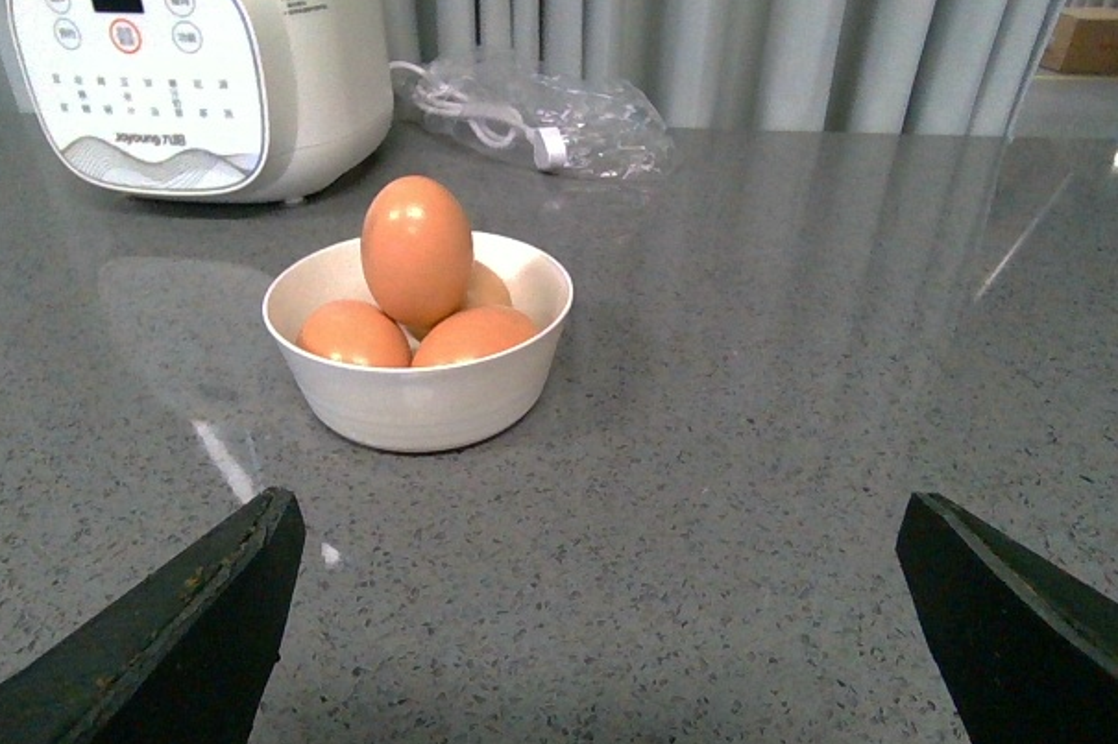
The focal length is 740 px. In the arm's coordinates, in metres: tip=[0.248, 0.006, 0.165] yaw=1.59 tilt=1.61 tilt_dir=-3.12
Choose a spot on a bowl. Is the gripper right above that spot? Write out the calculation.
Bowl: at (422, 414)
Where the gripper would land: below the picture
Error right in the picture: about -0.046 m
Error up in the picture: about 0.134 m
Picture right, in the arm's axes = (cos(yaw), sin(yaw)) = (cos(1.59), sin(1.59)) = (-0.019, 1.000)
Picture up, in the arm's axes = (-sin(yaw), cos(yaw)) = (-1.000, -0.019)
Move = error right * picture right + error up * picture up = -0.046 * (-0.019, 1.000) + 0.134 * (-1.000, -0.019) = (-0.133, -0.049) m
Target = tip + move = (0.248, 0.006) + (-0.133, -0.049) = (0.115, -0.043) m
Length of the move = sqrt((-0.133)^2 + (-0.049)^2) = 0.142 m
Lined up (within 0.02 m)? 0.142 >= 0.02, so no
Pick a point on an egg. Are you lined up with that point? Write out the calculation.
Egg: at (418, 250)
Where the gripper would land: below the picture
Error right in the picture: about -0.049 m
Error up in the picture: about 0.171 m
Picture right, in the arm's axes = (cos(yaw), sin(yaw)) = (cos(1.59), sin(1.59)) = (-0.019, 1.000)
Picture up, in the arm's axes = (-sin(yaw), cos(yaw)) = (-1.000, -0.019)
Move = error right * picture right + error up * picture up = -0.049 * (-0.019, 1.000) + 0.171 * (-1.000, -0.019) = (-0.170, -0.052) m
Target = tip + move = (0.248, 0.006) + (-0.170, -0.052) = (0.078, -0.046) m
Length of the move = sqrt((-0.170)^2 + (-0.052)^2) = 0.178 m
Lined up (within 0.02 m)? 0.178 >= 0.02, so no
